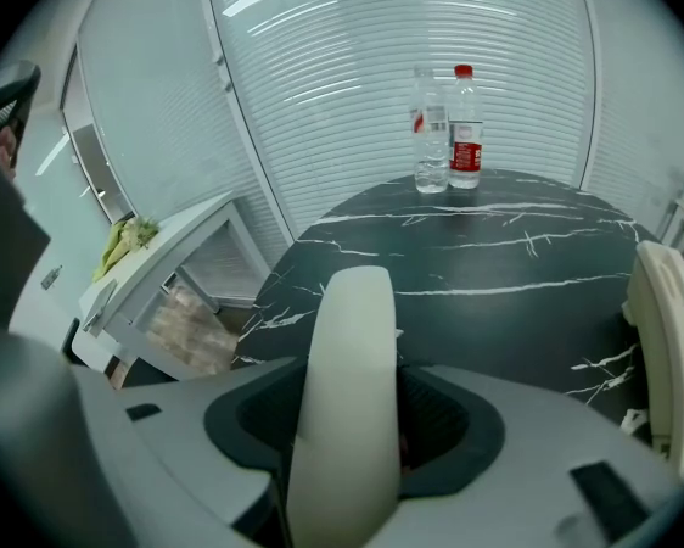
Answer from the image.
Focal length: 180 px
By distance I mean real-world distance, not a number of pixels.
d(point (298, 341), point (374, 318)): 7.2 cm
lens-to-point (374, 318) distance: 10.5 cm
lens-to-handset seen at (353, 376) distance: 8.8 cm
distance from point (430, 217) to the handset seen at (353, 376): 23.5 cm
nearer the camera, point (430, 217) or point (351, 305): point (351, 305)
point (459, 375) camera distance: 6.4 cm
